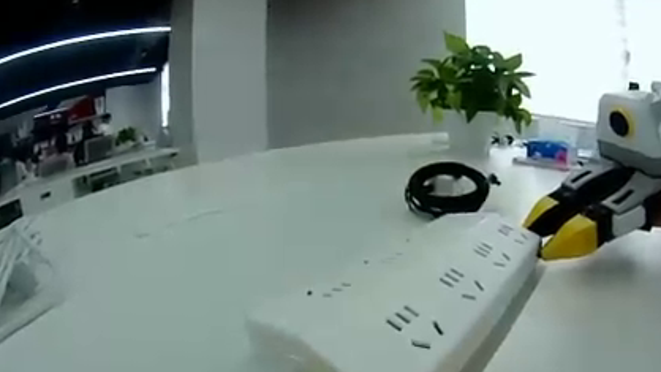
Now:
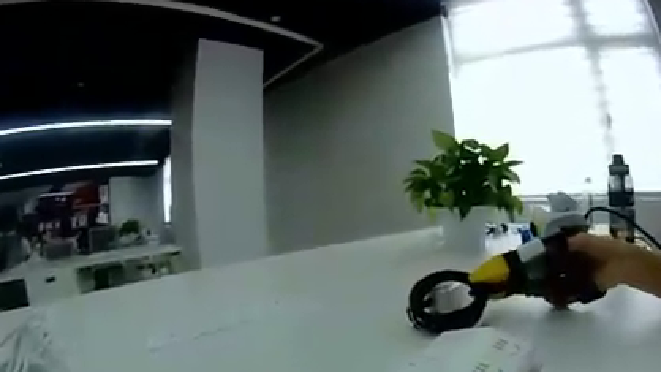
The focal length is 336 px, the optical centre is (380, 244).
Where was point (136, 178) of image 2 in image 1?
[133, 86]
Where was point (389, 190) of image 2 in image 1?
[396, 94]
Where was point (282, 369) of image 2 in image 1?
[271, 247]
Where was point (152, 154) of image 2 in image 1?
[150, 61]
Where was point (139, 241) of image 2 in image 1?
[136, 147]
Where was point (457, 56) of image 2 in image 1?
out of view
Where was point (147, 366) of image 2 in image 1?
[133, 253]
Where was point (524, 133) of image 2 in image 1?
[540, 52]
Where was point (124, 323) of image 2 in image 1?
[114, 218]
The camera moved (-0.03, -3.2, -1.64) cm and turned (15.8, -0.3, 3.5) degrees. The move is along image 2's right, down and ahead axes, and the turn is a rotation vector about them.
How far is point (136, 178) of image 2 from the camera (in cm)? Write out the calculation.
Match in image 1: (133, 86)
Lens distortion: too large to triangulate
Estimated depth: about 434.0 cm
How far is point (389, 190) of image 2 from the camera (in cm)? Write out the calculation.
Match in image 1: (396, 94)
Lens distortion: too large to triangulate
Estimated depth: about 282.1 cm
